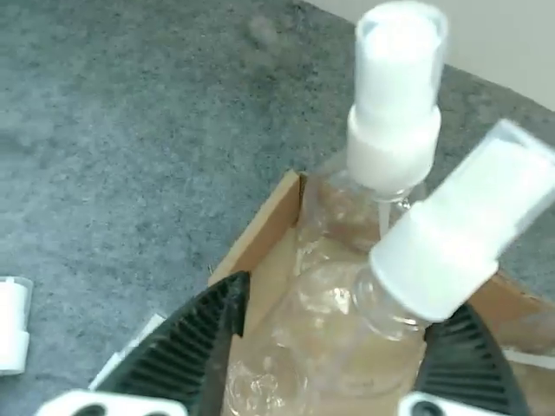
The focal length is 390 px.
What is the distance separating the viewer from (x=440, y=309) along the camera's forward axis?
0.312 feet

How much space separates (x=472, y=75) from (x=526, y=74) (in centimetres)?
3.2

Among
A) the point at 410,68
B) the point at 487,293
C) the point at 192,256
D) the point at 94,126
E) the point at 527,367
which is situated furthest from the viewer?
the point at 94,126

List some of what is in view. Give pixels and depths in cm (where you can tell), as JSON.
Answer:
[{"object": "upright bottle", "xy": [395, 113], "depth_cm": 8.6}, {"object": "tilted bottle", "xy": [438, 251]}]

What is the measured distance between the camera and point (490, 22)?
0.762 feet

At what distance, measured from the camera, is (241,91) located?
9.69 inches

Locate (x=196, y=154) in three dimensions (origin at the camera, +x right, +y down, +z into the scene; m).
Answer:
(-0.052, -0.031, 0.225)

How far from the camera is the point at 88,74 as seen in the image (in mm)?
243

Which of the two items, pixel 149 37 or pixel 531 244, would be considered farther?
pixel 149 37

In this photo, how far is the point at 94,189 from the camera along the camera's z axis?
21.2 centimetres

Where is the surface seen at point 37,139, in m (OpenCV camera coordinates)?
(-0.141, -0.039, 0.221)

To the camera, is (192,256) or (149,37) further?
(149,37)

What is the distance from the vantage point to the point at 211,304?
103 millimetres

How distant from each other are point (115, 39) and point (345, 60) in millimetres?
151

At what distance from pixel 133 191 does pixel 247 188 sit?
62 millimetres

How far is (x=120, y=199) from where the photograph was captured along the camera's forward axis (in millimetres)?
210

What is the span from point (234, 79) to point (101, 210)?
0.373ft

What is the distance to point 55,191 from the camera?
0.688 ft
